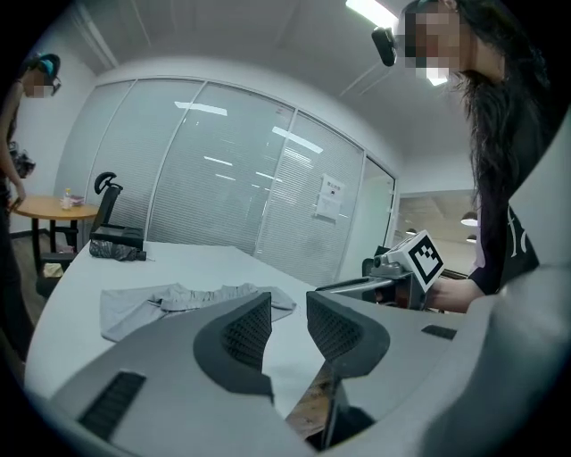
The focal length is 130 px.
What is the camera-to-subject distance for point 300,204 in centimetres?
139.0

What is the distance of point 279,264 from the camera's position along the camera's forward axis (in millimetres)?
1381

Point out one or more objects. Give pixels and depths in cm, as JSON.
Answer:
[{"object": "pants", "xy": [178, 299], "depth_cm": 31.0}]

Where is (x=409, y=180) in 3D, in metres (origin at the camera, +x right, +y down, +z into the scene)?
(2.194, -0.834, 1.845)

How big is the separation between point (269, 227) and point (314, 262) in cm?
67.5

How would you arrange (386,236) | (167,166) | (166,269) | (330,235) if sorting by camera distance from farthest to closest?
1. (386,236)
2. (330,235)
3. (167,166)
4. (166,269)

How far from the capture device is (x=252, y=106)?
1108 millimetres

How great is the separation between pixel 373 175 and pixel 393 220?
2.859 feet

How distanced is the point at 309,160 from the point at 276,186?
491mm

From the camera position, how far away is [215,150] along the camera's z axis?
106.4cm

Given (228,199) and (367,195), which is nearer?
(228,199)

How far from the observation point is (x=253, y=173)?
1204mm

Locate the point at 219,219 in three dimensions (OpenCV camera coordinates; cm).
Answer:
(-60.0, -7.5, 115.1)

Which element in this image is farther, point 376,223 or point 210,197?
point 376,223

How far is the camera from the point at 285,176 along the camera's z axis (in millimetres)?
1309

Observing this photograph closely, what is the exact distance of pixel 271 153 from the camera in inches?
48.59

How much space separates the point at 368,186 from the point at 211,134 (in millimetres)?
2073

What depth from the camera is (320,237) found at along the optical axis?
1516 mm
